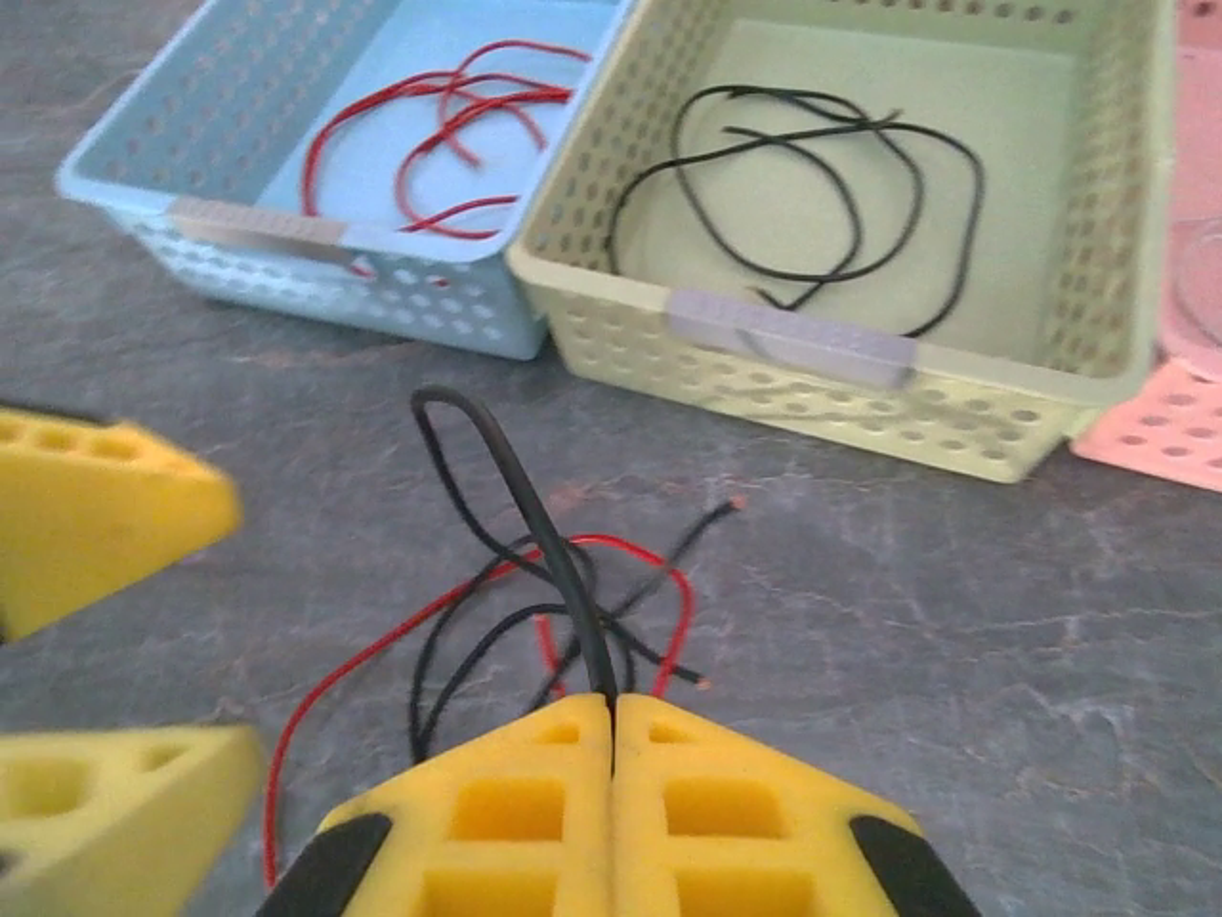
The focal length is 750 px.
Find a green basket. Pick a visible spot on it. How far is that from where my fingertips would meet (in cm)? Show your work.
Where the fingertips would meet: pixel (621, 733), depth: about 9.3 cm
Green basket: pixel (804, 346), depth: about 23.3 cm
Ahead = object depth - fingertip depth = 23.3 - 9.3 = 14.0 cm
Right of the fingertips: about 5.8 cm
Down from the fingertips: about -6.8 cm
Total distance = sqrt(ahead^2 + right^2 + down^2) = sqrt(14.0^2 + 5.8^2 + (-6.8)^2) = 16.6 cm
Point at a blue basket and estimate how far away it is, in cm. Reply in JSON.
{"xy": [287, 239], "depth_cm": 28.0}
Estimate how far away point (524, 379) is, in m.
0.34
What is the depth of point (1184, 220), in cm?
33.8
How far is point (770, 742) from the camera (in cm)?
25.8
